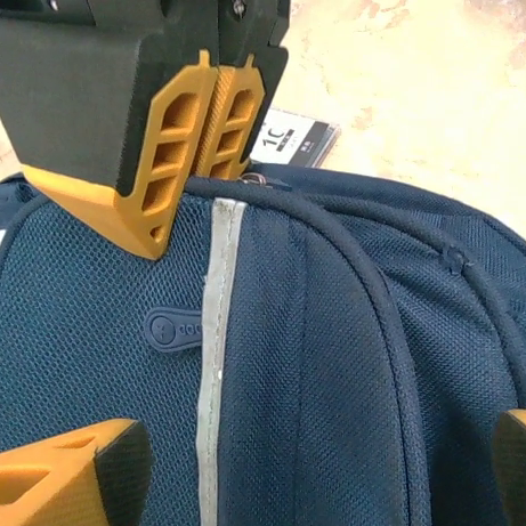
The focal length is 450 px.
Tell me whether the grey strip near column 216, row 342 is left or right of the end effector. From the hand's current position, the grey strip near column 216, row 342 is to the left.
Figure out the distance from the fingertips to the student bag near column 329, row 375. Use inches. The separation between the fingertips and the student bag near column 329, row 375 measures 0.8in.
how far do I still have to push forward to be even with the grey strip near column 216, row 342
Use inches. The fingertips would come level with the grey strip near column 216, row 342 after a forward move of 1.3in.
